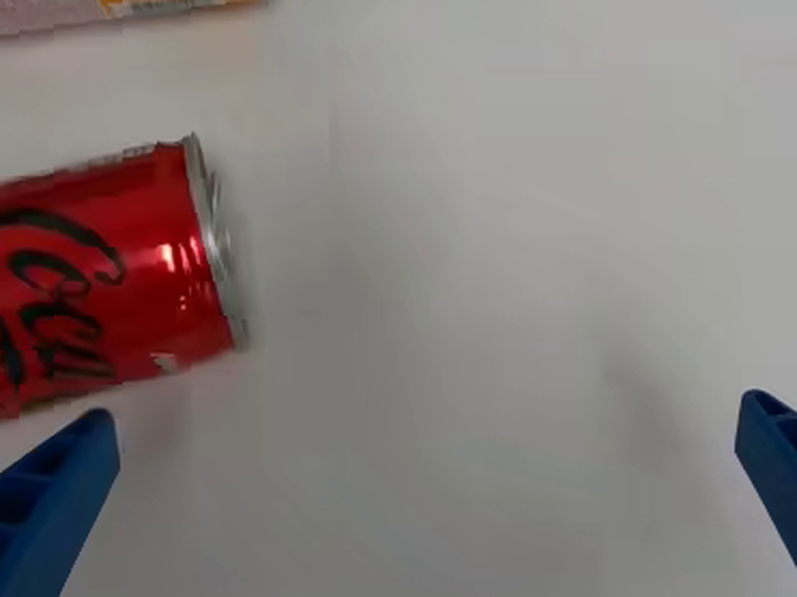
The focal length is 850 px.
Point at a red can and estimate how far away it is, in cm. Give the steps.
Position in the image: (3, 299)
Endpoints: (33, 177), (87, 391)
Size in pixels = √((87 - 33)² + (391 - 177)²) = 221 px
True size ≈ 4.7 cm
Depth = focal length × true size / size in pixels = 850 × 4.7 / 221 = 18.1 cm
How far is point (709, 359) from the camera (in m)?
0.221
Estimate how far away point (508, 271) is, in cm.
22.8
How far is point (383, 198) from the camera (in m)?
0.234
